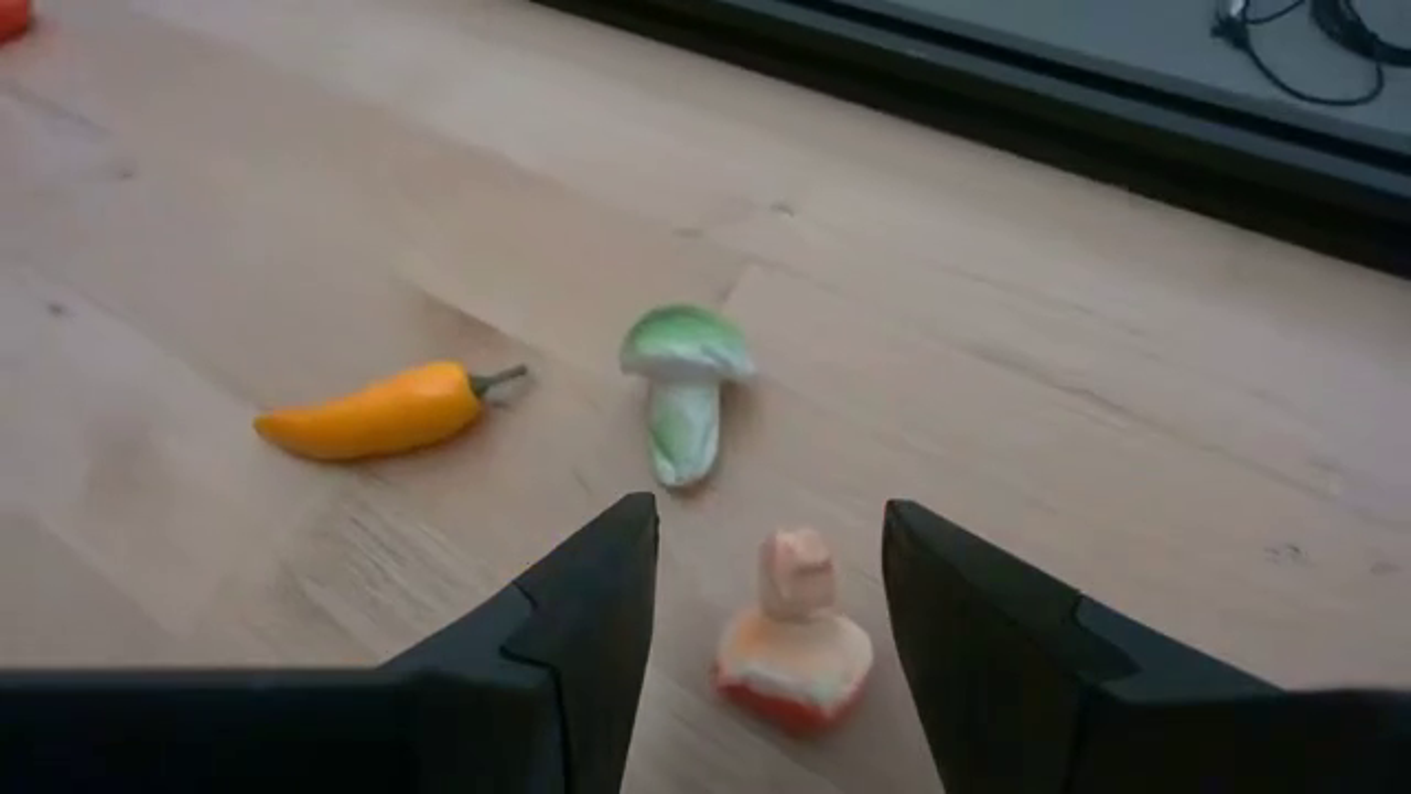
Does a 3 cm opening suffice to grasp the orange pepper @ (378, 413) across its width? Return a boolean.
True
